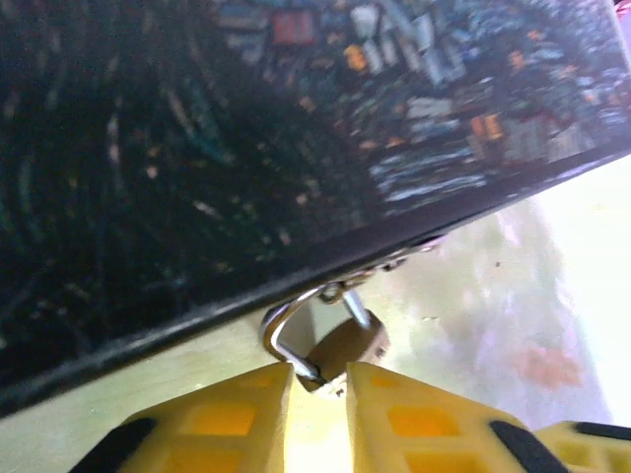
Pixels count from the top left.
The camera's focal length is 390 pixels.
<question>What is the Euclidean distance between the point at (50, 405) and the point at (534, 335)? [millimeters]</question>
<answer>227 millimeters</answer>
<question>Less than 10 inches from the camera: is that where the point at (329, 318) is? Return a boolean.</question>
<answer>true</answer>
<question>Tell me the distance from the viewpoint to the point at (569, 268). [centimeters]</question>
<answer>25.6 centimeters</answer>
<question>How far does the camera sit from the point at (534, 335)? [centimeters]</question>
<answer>21.8 centimeters</answer>
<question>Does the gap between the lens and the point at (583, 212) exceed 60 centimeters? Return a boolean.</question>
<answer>false</answer>
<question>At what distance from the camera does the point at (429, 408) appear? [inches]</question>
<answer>2.7 inches</answer>
